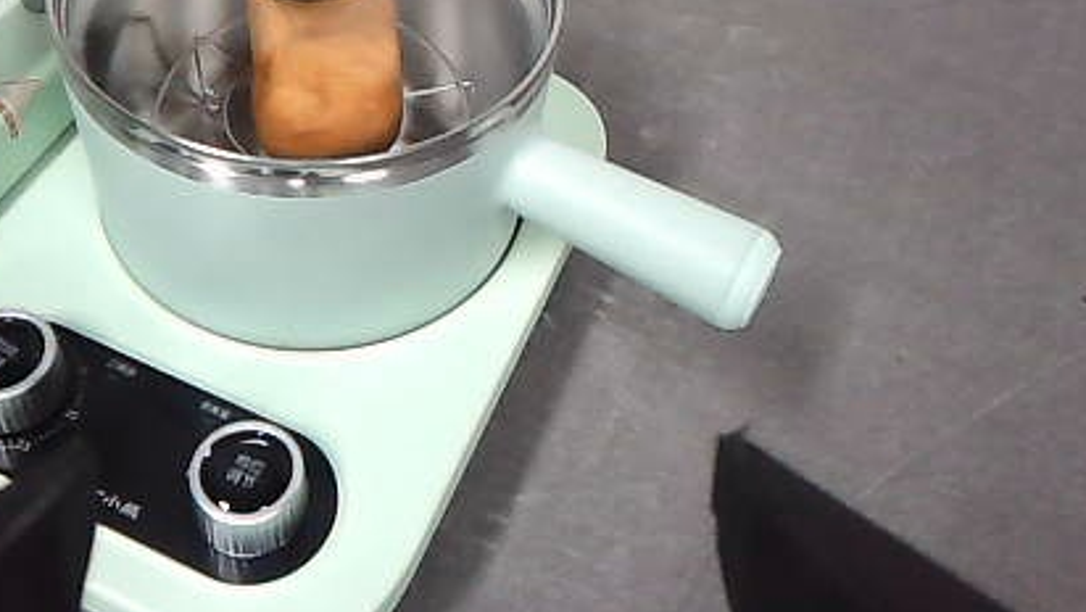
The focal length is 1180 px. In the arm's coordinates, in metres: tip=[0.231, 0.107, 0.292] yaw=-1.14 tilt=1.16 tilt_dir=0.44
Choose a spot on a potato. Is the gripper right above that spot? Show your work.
Potato: at (325, 64)
Where the gripper would land: below the image
Gap right in the image ≈ -0.026 m
Gap up in the image ≈ 0.217 m
Image right, in the arm's axes = (cos(yaw), sin(yaw)) = (cos(-1.14), sin(-1.14)) = (0.418, -0.909)
Image up, in the arm's axes = (-sin(yaw), cos(yaw)) = (0.909, 0.418)
Move = gap right * image right + gap up * image up = -0.026 * (0.418, -0.909) + 0.217 * (0.909, 0.418) = (0.186, 0.114) m
New position = tip + move = (0.231, 0.107) + (0.186, 0.114) = (0.417, 0.221) m
Distance to move = sqrt(0.186^2 + 0.114^2) = 0.218 m
Lined up (within 0.02 m)? 0.218 >= 0.02, so no
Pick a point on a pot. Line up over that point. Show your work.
Pot: at (333, 238)
Where the gripper would land: below the image
Gap right in the image ≈ -0.023 m
Gap up in the image ≈ 0.167 m
Image right, in the arm's axes = (cos(yaw), sin(yaw)) = (cos(-1.14), sin(-1.14)) = (0.418, -0.909)
Image up, in the arm's axes = (-sin(yaw), cos(yaw)) = (0.909, 0.418)
Move = gap right * image right + gap up * image up = -0.023 * (0.418, -0.909) + 0.167 * (0.909, 0.418) = (0.142, 0.091) m
New position = tip + move = (0.231, 0.107) + (0.142, 0.091) = (0.373, 0.198) m
Distance to move = sqrt(0.142^2 + 0.091^2) = 0.169 m
Lined up to begin with (within 0.02 m)? 0.169 >= 0.02, so no
